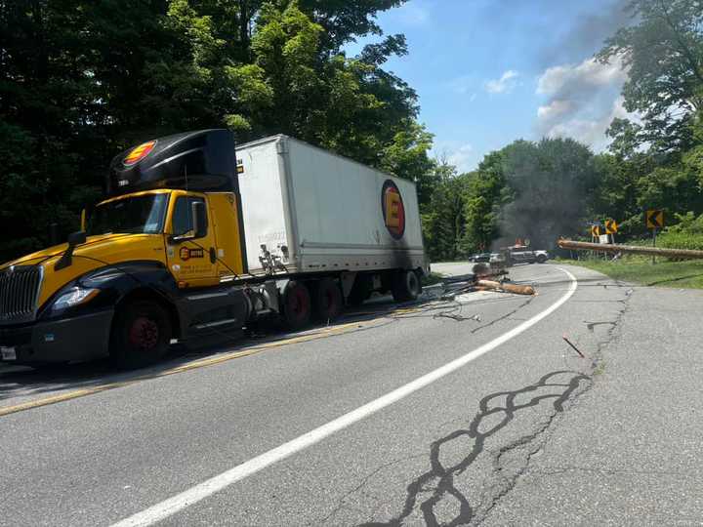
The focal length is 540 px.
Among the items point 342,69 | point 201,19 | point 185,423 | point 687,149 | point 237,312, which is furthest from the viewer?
point 687,149

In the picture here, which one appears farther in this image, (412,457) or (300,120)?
(300,120)

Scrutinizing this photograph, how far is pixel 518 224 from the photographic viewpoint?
234 feet

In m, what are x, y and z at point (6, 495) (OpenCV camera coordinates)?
(-2.11, 1.42, 3.33)

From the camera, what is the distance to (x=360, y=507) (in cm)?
295

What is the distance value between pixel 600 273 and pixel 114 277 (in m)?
21.1

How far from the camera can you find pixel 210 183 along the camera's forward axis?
31.4 ft

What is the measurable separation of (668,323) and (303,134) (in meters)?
13.0

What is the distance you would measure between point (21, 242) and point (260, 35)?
968cm

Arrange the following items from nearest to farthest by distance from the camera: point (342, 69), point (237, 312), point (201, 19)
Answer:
point (237, 312) < point (201, 19) < point (342, 69)

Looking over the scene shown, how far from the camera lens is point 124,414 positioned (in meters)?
5.07

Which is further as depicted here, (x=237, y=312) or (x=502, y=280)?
(x=502, y=280)

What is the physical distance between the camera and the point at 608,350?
688 cm

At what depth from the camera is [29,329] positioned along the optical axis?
22.1 ft

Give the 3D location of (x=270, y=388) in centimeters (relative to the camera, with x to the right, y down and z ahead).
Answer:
(-85, 133, 576)

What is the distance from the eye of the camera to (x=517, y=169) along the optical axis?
72.5 meters

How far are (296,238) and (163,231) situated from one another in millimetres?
3296

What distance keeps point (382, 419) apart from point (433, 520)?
167cm

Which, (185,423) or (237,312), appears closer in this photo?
(185,423)

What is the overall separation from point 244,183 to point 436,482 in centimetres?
921

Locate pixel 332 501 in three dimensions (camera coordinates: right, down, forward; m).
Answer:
(-0.11, 1.32, 3.04)

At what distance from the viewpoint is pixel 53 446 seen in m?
4.24

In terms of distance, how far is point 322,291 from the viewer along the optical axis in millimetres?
12312
